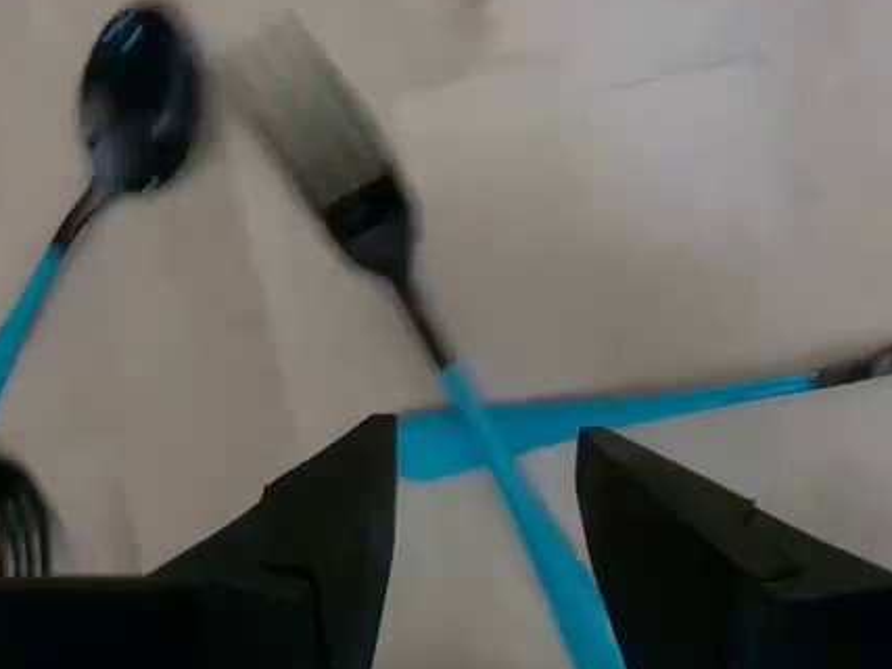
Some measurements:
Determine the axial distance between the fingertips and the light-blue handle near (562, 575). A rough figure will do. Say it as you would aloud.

Six centimetres.

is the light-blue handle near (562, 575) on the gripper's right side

Yep.

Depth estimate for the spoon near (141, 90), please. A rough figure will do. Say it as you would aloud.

Seventeen centimetres.

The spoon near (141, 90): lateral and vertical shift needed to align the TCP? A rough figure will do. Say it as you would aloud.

Eight centimetres left, five centimetres up.

